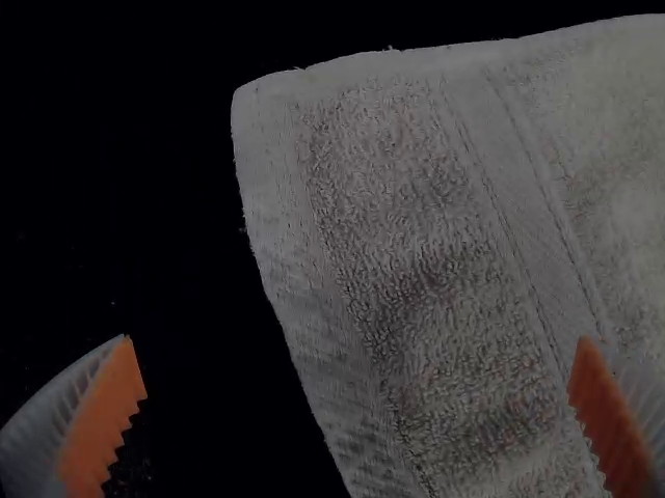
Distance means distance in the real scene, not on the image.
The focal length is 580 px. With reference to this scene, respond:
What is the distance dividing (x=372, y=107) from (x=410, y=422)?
91 millimetres

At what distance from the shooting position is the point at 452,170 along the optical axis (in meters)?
0.164

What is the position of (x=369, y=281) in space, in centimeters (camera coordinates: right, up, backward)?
(0.2, -0.6, -15.5)

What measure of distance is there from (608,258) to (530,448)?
6.5cm

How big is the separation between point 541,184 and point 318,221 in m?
0.070

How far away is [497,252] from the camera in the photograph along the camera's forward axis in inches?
6.37

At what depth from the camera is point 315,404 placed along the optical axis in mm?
146

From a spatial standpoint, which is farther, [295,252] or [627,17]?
[627,17]

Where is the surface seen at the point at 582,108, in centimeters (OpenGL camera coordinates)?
(7.5, 5.2, -17.7)

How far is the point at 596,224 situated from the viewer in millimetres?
169

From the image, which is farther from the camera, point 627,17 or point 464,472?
point 627,17

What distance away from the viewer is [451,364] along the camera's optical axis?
0.504ft

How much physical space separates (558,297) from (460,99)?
68 mm

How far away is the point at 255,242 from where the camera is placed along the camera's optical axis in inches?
6.00

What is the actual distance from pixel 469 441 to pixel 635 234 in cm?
8.7

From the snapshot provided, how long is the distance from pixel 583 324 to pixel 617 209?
4.1cm

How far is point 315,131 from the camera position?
0.161 meters

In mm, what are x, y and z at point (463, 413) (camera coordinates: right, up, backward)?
(28, -43, -151)

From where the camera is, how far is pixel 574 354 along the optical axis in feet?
0.522

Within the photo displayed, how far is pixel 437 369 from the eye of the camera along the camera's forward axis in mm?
153
